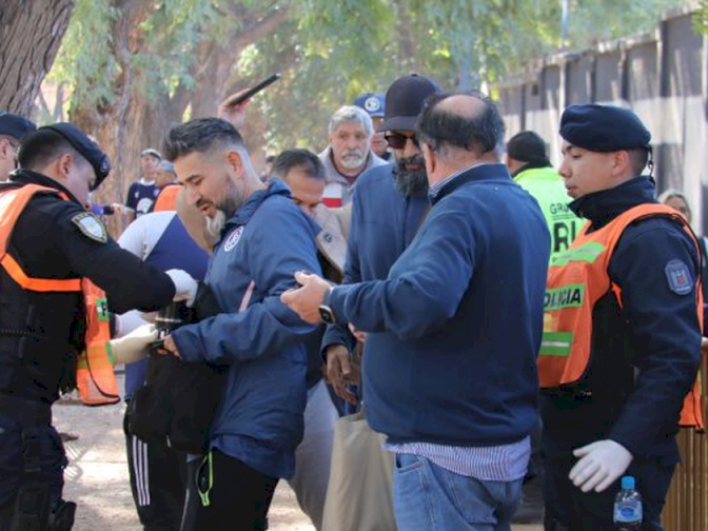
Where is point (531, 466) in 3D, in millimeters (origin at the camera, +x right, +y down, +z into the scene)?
(767, 867, 6258)

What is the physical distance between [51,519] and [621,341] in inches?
76.1

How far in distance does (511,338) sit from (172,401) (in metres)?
1.32

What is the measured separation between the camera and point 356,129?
7.43 m

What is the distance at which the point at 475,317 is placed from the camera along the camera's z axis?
3911mm

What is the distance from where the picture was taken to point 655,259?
425cm

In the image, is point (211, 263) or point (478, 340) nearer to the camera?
point (478, 340)

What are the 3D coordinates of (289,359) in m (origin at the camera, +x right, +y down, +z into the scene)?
(-0.22, 0.32, 4.92)

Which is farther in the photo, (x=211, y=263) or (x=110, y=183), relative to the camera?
(x=110, y=183)

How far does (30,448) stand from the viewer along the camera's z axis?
4.73m

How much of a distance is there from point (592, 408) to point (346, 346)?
3.28ft

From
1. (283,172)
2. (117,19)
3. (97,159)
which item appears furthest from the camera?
(117,19)

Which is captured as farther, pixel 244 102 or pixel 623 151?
pixel 244 102

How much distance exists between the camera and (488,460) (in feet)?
13.0

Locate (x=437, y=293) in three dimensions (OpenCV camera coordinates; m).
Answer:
(0.22, 0.07, 3.72)

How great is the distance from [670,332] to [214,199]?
5.42 ft

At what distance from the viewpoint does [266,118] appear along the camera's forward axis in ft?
129

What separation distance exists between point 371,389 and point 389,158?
13.4 ft

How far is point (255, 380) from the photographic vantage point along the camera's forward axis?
4.83m

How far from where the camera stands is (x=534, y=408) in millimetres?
4099

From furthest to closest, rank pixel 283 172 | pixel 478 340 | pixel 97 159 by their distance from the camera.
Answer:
pixel 283 172, pixel 97 159, pixel 478 340

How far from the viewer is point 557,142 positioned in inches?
948

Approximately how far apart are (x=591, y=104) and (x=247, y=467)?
1621 millimetres
